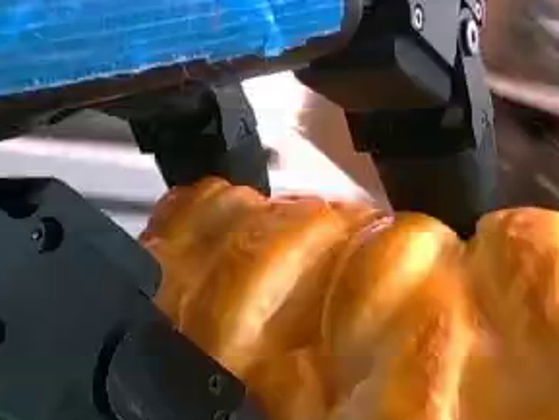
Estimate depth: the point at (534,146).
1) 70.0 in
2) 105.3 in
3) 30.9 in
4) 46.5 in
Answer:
2
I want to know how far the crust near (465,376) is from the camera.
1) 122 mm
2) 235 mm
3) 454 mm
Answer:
1
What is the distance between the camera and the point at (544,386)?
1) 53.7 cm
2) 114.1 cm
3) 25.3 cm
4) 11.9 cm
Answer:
4
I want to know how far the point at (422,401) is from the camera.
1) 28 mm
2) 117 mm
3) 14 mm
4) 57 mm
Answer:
2
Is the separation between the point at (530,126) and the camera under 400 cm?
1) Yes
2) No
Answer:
1
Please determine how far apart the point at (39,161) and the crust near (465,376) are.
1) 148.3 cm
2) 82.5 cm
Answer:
2
